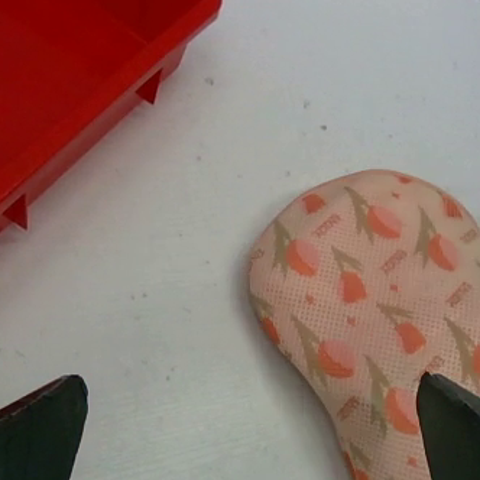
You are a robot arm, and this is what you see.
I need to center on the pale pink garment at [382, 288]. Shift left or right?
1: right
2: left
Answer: 1
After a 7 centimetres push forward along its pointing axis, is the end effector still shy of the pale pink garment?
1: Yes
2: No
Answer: 1
